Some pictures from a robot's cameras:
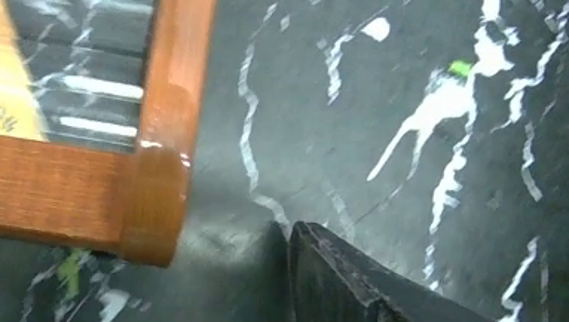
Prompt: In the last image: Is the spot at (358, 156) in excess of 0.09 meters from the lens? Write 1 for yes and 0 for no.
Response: 1

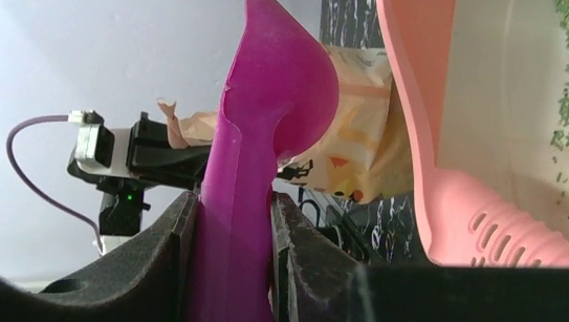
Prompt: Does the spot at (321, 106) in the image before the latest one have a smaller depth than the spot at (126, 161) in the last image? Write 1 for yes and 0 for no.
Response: 1

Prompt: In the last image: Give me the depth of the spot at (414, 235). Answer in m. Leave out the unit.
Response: 0.544

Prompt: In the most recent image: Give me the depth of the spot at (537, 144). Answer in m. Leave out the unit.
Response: 0.338

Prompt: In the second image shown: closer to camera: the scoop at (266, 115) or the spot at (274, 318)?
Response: spot at (274, 318)

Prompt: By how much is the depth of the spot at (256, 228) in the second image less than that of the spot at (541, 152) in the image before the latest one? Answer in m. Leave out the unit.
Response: 0.056

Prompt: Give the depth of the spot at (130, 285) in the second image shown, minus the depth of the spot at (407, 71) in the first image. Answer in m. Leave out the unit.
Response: -0.108

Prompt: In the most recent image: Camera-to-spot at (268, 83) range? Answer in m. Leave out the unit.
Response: 0.169

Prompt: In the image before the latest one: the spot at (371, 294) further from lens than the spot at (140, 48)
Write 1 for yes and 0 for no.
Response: 0

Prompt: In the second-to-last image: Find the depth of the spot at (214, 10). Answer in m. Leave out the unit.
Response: 0.151

